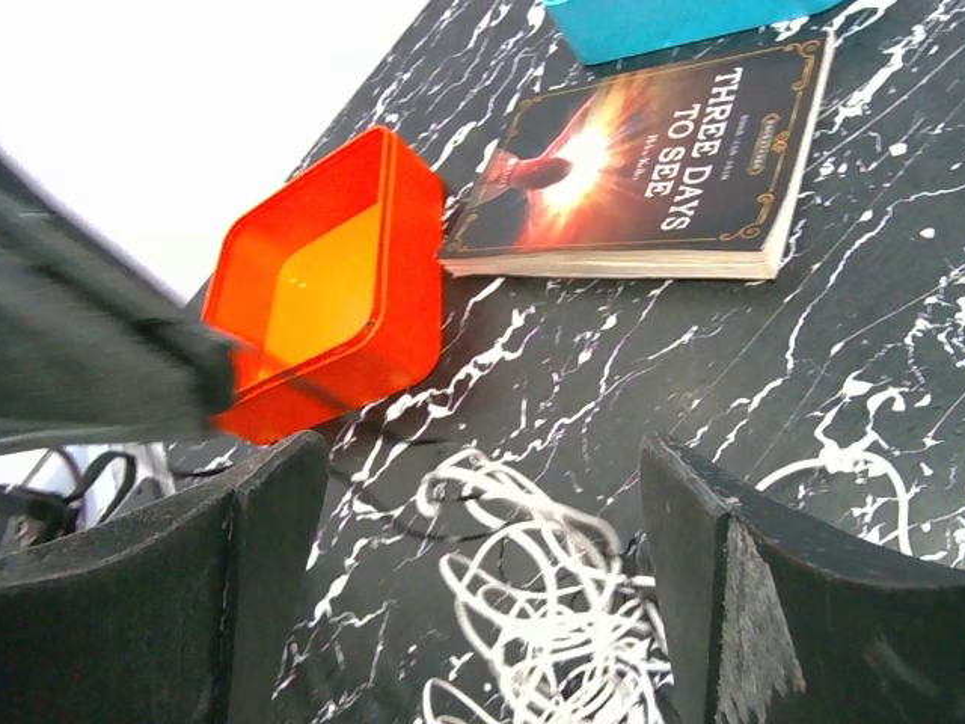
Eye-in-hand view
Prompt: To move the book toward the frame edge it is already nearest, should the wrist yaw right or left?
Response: left

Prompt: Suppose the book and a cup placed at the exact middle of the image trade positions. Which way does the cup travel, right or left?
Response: right

